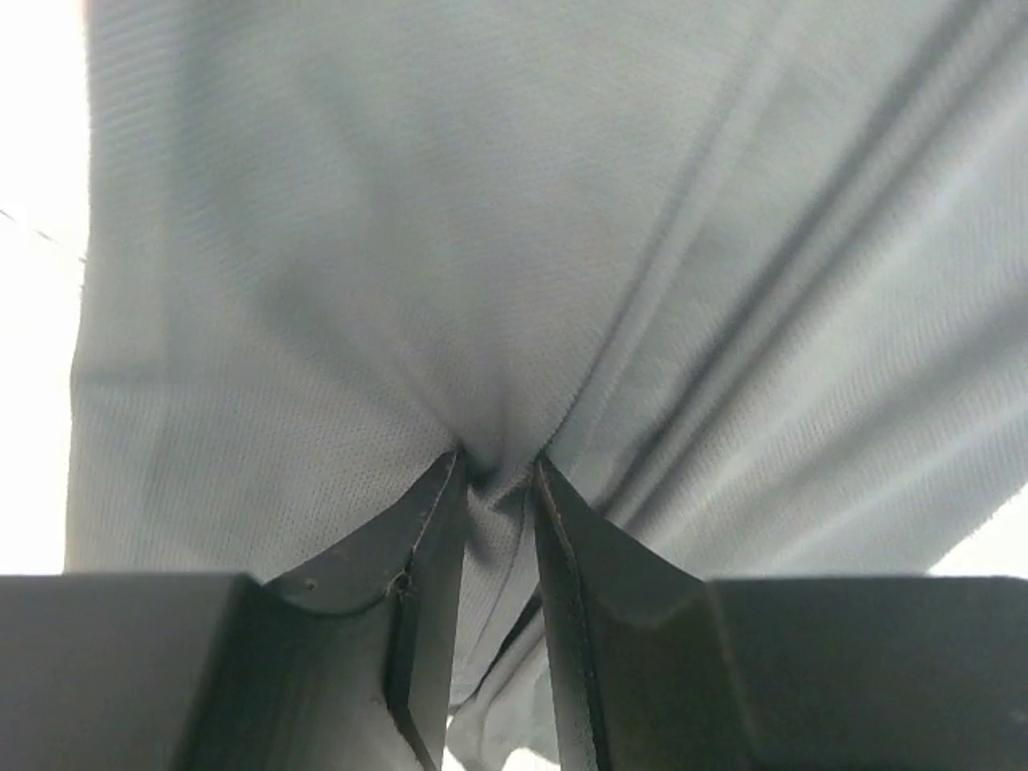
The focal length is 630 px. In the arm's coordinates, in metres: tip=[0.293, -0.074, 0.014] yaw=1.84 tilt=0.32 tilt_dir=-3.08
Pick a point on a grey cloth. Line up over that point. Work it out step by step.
Grey cloth: pixel (694, 248)
Going straight down, the gripper lands at: (494, 457)
Gap right in the image ≈ 0.043 m
Gap up in the image ≈ 0.049 m
Image right, in the arm's axes = (cos(yaw), sin(yaw)) = (cos(1.84), sin(1.84)) = (-0.266, 0.964)
Image up, in the arm's axes = (-sin(yaw), cos(yaw)) = (-0.964, -0.266)
Move = gap right × image right + gap up × image up = 0.043 × (-0.266, 0.964) + 0.049 × (-0.964, -0.266) = (-0.059, 0.028) m
Target = tip + move = (0.293, -0.074) + (-0.059, 0.028) = (0.234, -0.046) m
Distance to move = √((-0.059)² + 0.028²) = 0.065 m
Already lined up (within 0.02 m)? 0.065 ≥ 0.02, so no
